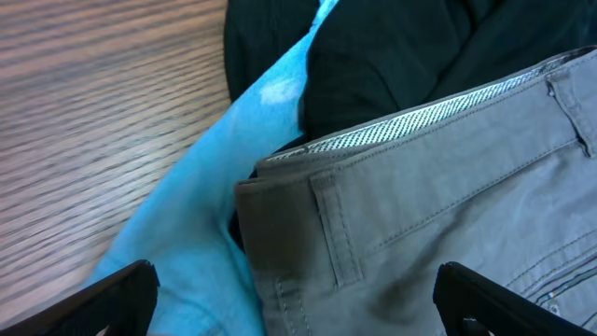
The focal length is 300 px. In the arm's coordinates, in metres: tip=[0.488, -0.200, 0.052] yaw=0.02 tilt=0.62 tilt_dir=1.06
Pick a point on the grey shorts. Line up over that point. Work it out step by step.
Grey shorts: pixel (522, 237)
Going straight down, the gripper lands at: (272, 260)
Offset right in the image ≈ 0.126 m
Offset up in the image ≈ 0.005 m
Image right, in the arm's axes = (cos(yaw), sin(yaw)) = (cos(0.02), sin(0.02)) = (1.000, 0.020)
Image up, in the arm's axes = (-sin(yaw), cos(yaw)) = (-0.020, 1.000)
Move = offset right × image right + offset up × image up = 0.126 × (1.000, 0.020) + 0.005 × (-0.020, 1.000) = (0.126, 0.008) m
Goal = tip + move = (0.488, -0.200) + (0.126, 0.008) = (0.614, -0.192) m
Distance to move = √(0.126² + 0.008²) = 0.126 m
Lined up to begin with (within 0.02 m)? 0.126 ≥ 0.02, so no
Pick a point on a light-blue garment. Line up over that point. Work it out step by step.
Light-blue garment: pixel (201, 177)
Going straight down, the gripper lands at: (272, 260)
Offset right in the image ≈ -0.026 m
Offset up in the image ≈ 0.034 m
Image right, in the arm's axes = (cos(yaw), sin(yaw)) = (cos(0.02), sin(0.02)) = (1.000, 0.020)
Image up, in the arm's axes = (-sin(yaw), cos(yaw)) = (-0.020, 1.000)
Move = offset right × image right + offset up × image up = -0.026 × (1.000, 0.020) + 0.034 × (-0.020, 1.000) = (-0.027, 0.033) m
Goal = tip + move = (0.488, -0.200) + (-0.027, 0.033) = (0.461, -0.167) m
Distance to move = √((-0.027)² + 0.033²) = 0.043 m
Lined up to begin with (within 0.02 m)? 0.043 ≥ 0.02, so no
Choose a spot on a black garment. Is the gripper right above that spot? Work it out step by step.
Black garment: pixel (374, 47)
Going straight down, the gripper lands at: (272, 260)
Offset right in the image ≈ 0.052 m
Offset up in the image ≈ 0.100 m
Image right, in the arm's axes = (cos(yaw), sin(yaw)) = (cos(0.02), sin(0.02)) = (1.000, 0.020)
Image up, in the arm's axes = (-sin(yaw), cos(yaw)) = (-0.020, 1.000)
Move = offset right × image right + offset up × image up = 0.052 × (1.000, 0.020) + 0.100 × (-0.020, 1.000) = (0.050, 0.101) m
Goal = tip + move = (0.488, -0.200) + (0.050, 0.101) = (0.538, -0.099) m
Distance to move = √(0.050² + 0.101²) = 0.113 m
Lined up (within 0.02 m)? 0.113 ≥ 0.02, so no
